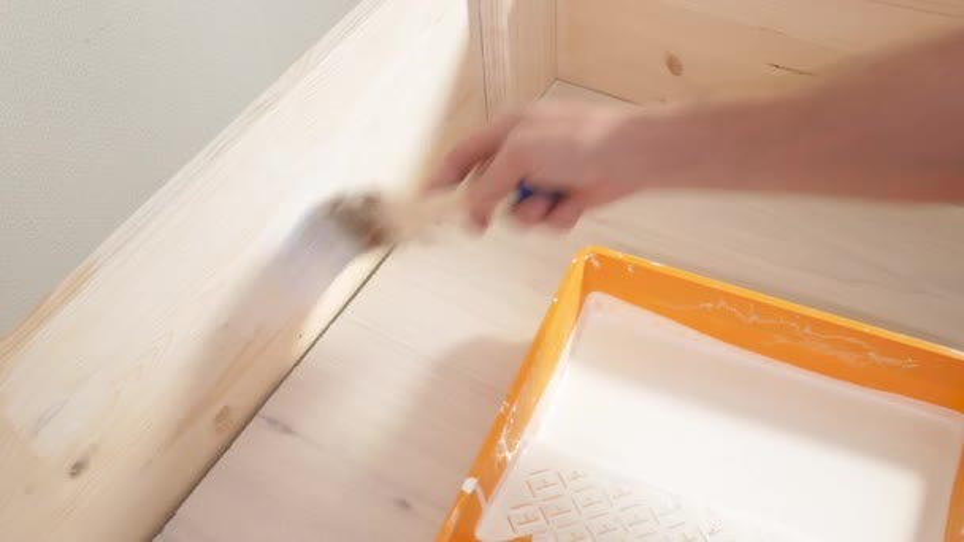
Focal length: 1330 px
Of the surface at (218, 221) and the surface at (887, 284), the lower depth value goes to the surface at (218, 221).
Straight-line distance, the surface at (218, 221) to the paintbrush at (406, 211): 15.6 centimetres.
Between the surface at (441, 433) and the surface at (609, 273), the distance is 18.0 centimetres.
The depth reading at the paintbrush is 98.5 centimetres.
